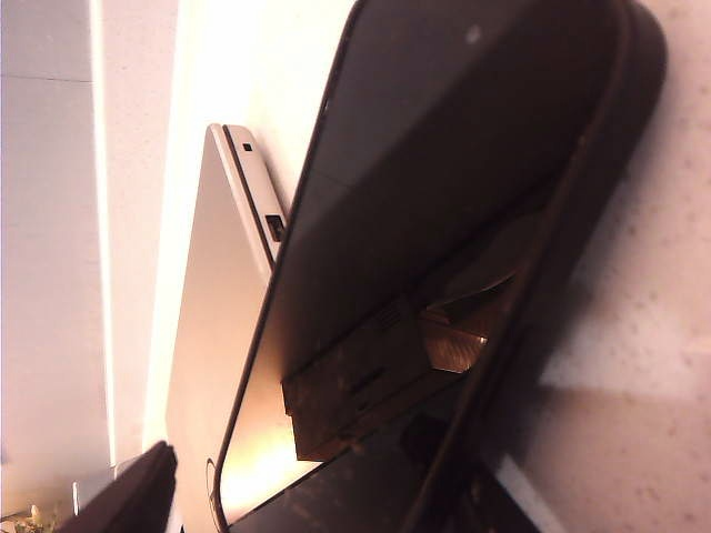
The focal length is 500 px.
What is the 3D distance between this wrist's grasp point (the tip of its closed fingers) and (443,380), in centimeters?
2.9

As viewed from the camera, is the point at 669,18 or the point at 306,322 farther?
the point at 306,322

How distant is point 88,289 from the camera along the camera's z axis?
0.541 meters

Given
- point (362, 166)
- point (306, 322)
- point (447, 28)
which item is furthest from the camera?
point (306, 322)

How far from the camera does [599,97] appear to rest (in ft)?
0.234

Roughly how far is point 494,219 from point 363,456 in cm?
7.0

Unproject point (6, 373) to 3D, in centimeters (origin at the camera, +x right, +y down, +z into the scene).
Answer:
(-42.2, 12.9, 59.9)

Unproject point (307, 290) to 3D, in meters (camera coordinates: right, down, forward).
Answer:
(-0.016, 0.008, 0.150)

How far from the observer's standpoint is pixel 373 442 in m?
0.121

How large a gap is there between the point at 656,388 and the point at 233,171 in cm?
17.2

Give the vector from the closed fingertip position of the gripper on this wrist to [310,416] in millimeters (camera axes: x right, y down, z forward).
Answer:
(-6, 7, 52)

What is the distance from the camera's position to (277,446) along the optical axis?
168mm

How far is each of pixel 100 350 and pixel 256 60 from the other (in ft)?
1.806

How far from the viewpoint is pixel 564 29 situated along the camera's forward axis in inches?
2.95

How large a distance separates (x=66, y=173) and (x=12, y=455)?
1.918 feet

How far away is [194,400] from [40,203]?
0.870 ft

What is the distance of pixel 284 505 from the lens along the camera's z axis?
0.540 ft

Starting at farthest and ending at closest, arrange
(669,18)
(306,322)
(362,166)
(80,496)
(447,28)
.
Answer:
(80,496), (306,322), (362,166), (447,28), (669,18)

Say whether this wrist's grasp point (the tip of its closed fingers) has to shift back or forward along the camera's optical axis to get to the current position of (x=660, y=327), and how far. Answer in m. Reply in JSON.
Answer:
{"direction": "back", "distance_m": 0.025}

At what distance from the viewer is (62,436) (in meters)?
0.788

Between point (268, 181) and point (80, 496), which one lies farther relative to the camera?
point (80, 496)

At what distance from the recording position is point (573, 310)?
82mm

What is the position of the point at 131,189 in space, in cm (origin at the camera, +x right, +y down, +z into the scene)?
(-19.8, -6.5, 43.7)

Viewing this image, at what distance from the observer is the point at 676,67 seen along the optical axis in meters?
0.068

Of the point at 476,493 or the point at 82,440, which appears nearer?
the point at 476,493

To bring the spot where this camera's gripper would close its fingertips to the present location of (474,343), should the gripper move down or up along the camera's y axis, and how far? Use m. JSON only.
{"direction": "up", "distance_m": 0.023}

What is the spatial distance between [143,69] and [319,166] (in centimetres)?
28.2
